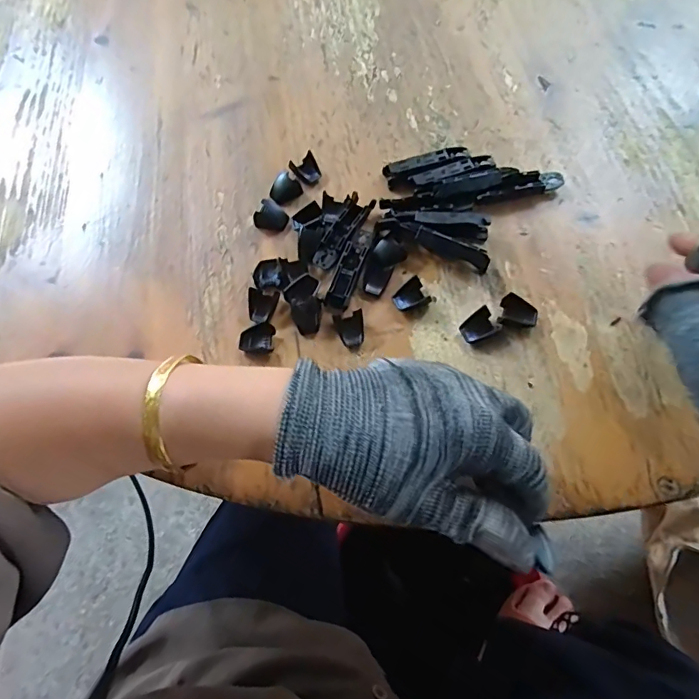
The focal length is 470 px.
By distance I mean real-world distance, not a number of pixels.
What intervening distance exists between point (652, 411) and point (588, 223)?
13.7 centimetres

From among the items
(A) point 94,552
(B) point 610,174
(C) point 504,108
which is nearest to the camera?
(B) point 610,174

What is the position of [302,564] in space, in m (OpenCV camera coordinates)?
(-0.063, 0.285, 0.631)

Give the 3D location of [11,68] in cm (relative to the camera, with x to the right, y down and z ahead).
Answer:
(-31.8, -26.4, 44.6)

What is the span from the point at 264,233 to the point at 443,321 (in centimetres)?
14.5

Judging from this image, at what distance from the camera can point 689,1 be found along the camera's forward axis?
0.430m

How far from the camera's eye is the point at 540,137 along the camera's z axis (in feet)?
1.204

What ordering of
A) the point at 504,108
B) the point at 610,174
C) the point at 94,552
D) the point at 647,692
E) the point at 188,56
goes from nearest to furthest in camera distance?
the point at 647,692 → the point at 610,174 → the point at 504,108 → the point at 188,56 → the point at 94,552

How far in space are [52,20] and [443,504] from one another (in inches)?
23.17

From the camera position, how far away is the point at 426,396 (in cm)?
20.1

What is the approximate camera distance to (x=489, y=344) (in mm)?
297

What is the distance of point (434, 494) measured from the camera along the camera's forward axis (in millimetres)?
196

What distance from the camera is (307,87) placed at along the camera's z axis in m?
0.409

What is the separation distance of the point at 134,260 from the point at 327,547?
1.464 ft

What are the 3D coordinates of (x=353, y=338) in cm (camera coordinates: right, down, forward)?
(0.3, -0.7, 30.2)

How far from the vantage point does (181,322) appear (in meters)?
0.319

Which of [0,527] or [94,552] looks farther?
[94,552]

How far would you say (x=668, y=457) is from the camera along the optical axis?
0.261 metres

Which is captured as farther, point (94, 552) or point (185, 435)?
point (94, 552)

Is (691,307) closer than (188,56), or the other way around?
(691,307)

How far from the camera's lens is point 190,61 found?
438 mm

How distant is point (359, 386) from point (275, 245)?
173mm

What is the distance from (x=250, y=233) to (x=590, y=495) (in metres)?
0.275
